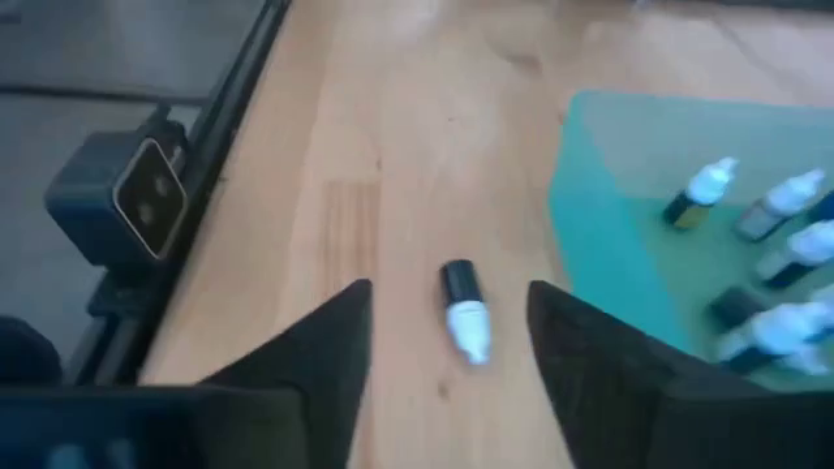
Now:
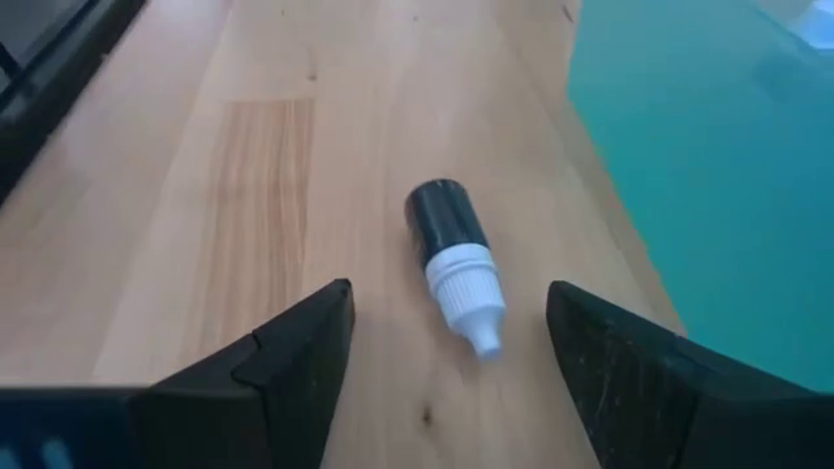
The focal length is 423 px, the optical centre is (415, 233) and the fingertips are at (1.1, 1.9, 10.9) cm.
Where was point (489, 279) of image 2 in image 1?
[484, 321]
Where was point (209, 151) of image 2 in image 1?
[317, 222]
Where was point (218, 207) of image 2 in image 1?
[324, 262]
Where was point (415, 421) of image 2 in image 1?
[438, 390]
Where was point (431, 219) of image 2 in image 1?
[453, 284]
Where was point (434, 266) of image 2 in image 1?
[452, 311]
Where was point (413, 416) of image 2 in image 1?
[434, 389]
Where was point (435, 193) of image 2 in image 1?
[457, 268]
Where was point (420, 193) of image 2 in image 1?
[447, 267]
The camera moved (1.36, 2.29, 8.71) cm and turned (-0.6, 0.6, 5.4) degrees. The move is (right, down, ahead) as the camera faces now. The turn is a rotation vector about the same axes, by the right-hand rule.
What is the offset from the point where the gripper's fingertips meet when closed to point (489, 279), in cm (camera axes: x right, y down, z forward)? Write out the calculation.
Same point in image 1: (484, 321)
Lens distortion: small
With the camera's turn undone = (484, 321) rotated by (0.6, -0.6, -5.4) degrees = (487, 310)
Shift in y = 310 - 279 = 31 px
Pixels from centre = 310 - 233 = 77 px
Depth = (focal length × move down - pixels from centre × move ahead) / shift = (423 × 2.29 - 77 × 8.71) / 31 = (968.67 - 670.67) / 31 = 298 / 31 = 9.6 cm
Right of the camera = (x - centre x) × depth / focal length = (489 - 415) × 9.6 / 423 = 1.7 cm
Down from the camera = (y - centre y) × depth / focal length = (279 - 233) × 9.6 / 423 = 1.0 cm
From the fingertips = (right, down, depth) - fingertips = (1.7, 1.0, 9.6) - (1.1, 1.9, 10.9) = (0.6, -0.9, -1.3) cm
Between the fingers? maybe
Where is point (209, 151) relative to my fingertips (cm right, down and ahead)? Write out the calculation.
Same point in image 1: (317, 222)
Lens distortion: small
With the camera's turn undone = (317, 222) rotated by (0.6, -0.6, -5.4) degrees = (311, 227)
Shift in x = 311 - 209 = 102 px
Pixels from centre = 311 - 415 = -104 px
Depth = (focal length × move right - pixels from centre × move ahead) / shift = (423 × 1.36 - (-104) × 8.71) / 102 = (575.28 - (-905.84)) / 102 = 1481.12 / 102 = 14.5 cm
Right of the camera = (x - centre x) × depth / focal length = (209 - 415) × 14.5 / 423 = -7.1 cm
Down from the camera = (y - centre y) × depth / focal length = (151 - 233) × 14.5 / 423 = -2.8 cm
From the fingertips = (right, down, depth) - fingertips = (-7.1, -2.8, 14.5) - (1.1, 1.9, 10.9) = (-8.2, -4.7, 3.6) cm
Between the fingers? no
